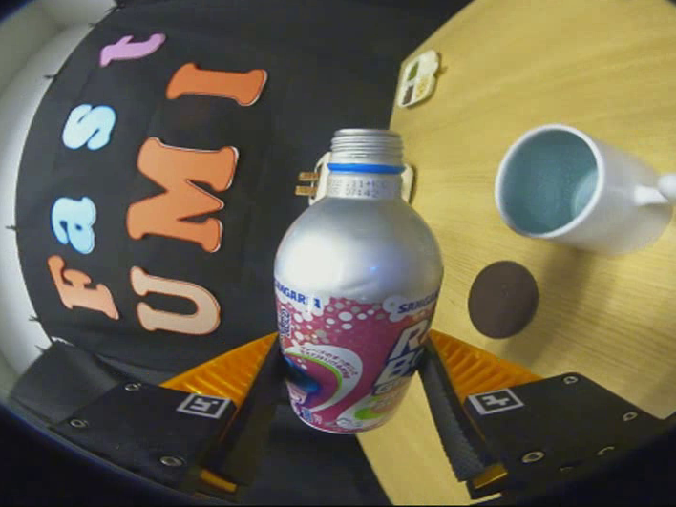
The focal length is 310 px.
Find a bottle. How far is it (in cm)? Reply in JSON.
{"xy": [357, 291], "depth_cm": 9.4}
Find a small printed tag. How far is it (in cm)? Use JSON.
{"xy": [418, 77], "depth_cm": 47.6}
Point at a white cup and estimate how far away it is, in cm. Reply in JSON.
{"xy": [580, 191], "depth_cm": 16.5}
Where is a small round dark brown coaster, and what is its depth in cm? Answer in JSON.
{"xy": [504, 300], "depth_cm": 26.9}
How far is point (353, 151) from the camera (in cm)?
10.3
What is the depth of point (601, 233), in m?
0.129
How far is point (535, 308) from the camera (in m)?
0.227
